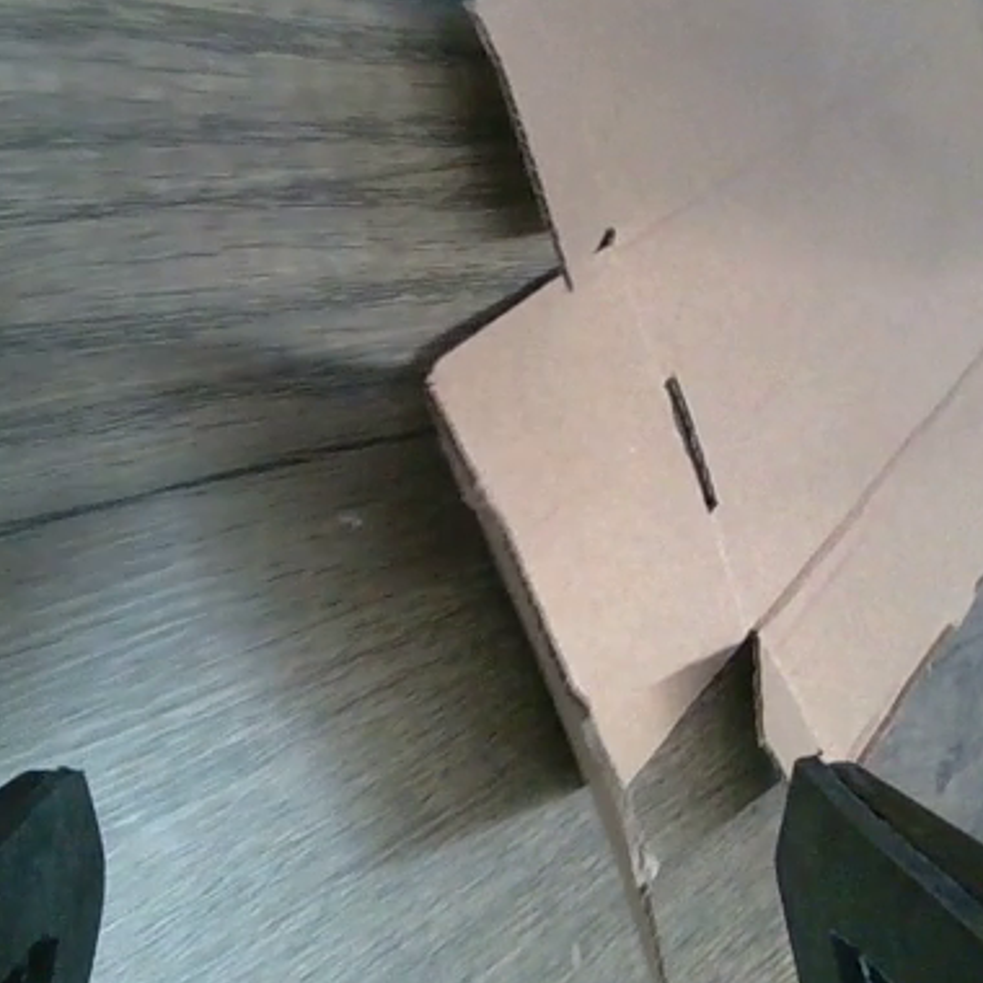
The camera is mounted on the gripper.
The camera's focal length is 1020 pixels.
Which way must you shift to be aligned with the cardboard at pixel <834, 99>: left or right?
right
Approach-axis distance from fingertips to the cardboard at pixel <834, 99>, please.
7.2 inches
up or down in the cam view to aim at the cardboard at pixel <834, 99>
up
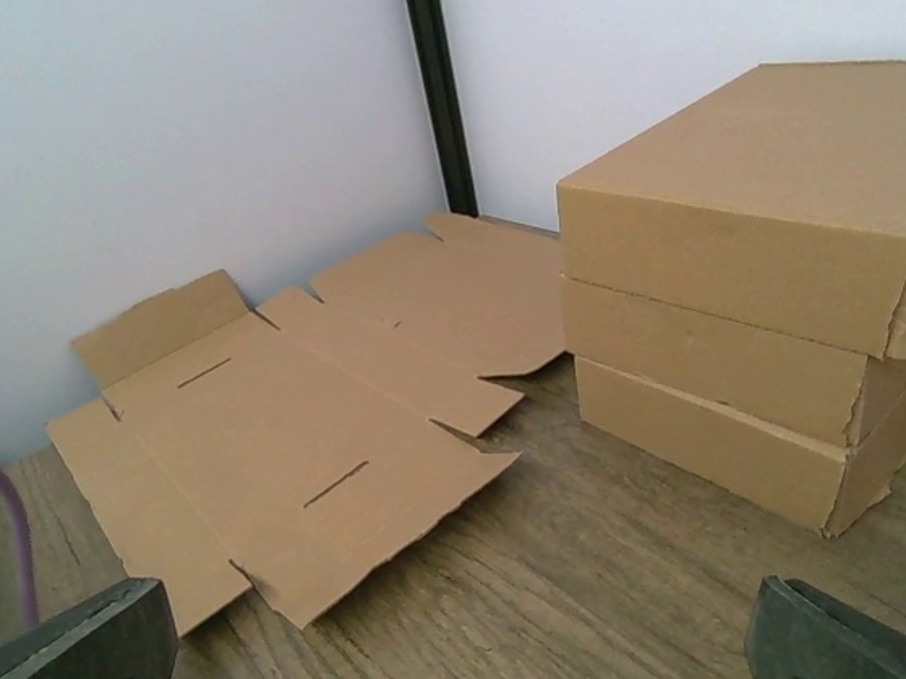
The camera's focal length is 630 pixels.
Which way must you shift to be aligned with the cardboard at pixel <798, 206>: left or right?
right
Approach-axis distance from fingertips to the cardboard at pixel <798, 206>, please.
8.8 inches
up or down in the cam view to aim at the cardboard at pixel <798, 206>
up
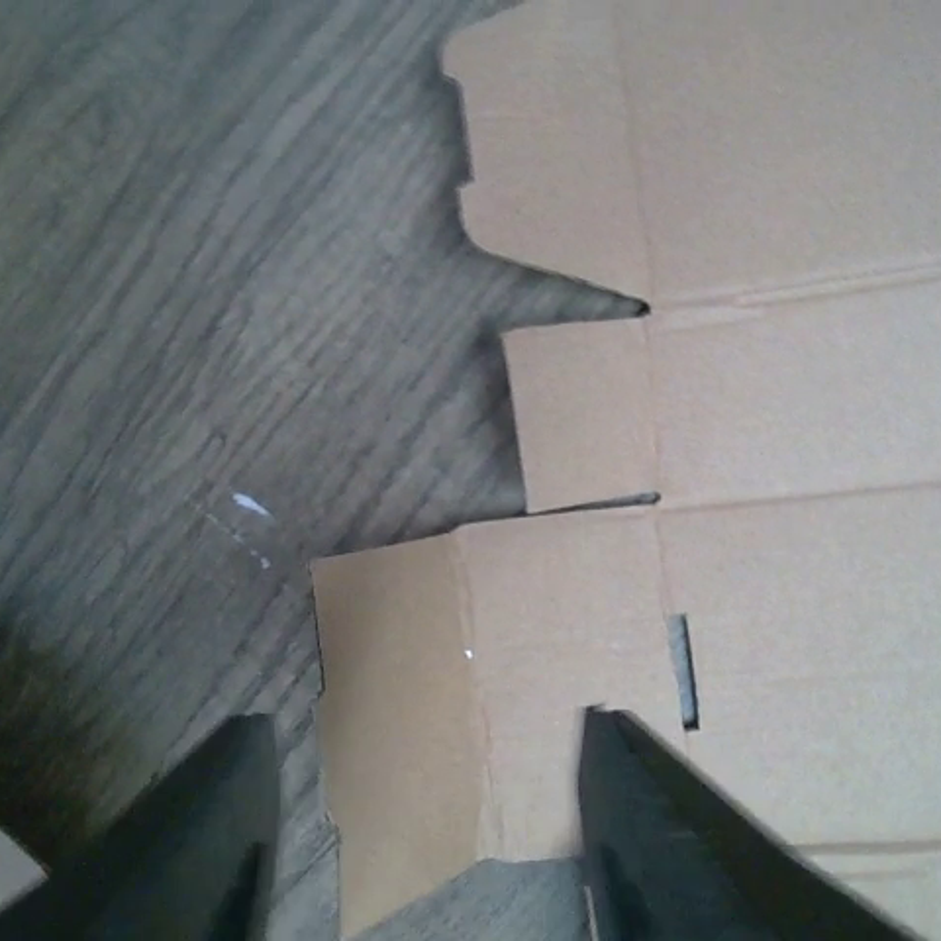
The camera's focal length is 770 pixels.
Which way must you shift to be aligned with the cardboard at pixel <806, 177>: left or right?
right
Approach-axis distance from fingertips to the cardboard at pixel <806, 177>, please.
5.4 inches
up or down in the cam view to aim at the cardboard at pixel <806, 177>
up
